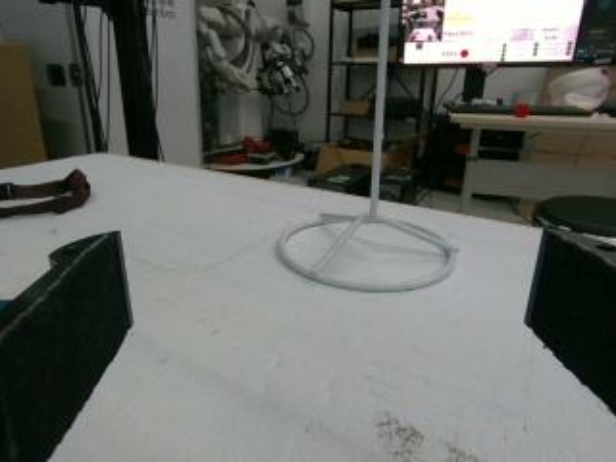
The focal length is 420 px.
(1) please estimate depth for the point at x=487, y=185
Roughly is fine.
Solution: It's roughly 181 cm from the lens.
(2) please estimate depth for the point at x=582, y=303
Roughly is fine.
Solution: It's roughly 8 cm from the lens.
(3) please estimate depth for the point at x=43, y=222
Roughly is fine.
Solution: It's roughly 38 cm from the lens.
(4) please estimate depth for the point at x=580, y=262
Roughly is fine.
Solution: It's roughly 8 cm from the lens.
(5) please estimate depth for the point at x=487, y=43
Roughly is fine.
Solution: It's roughly 156 cm from the lens.
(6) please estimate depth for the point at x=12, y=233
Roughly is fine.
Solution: It's roughly 35 cm from the lens.
